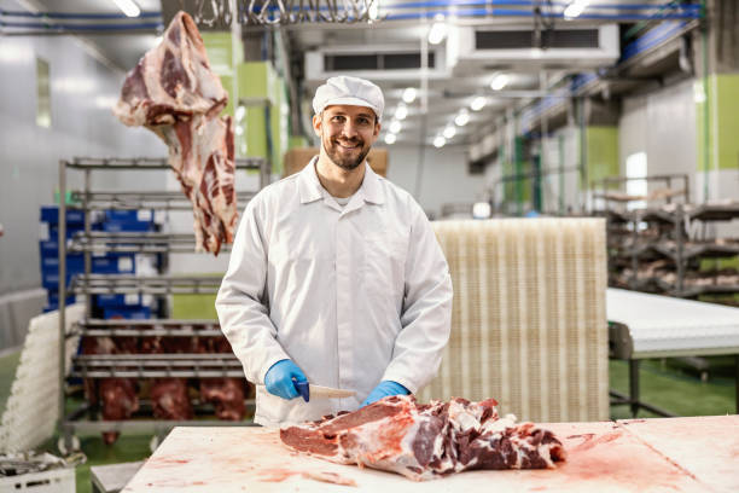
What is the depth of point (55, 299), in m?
7.707
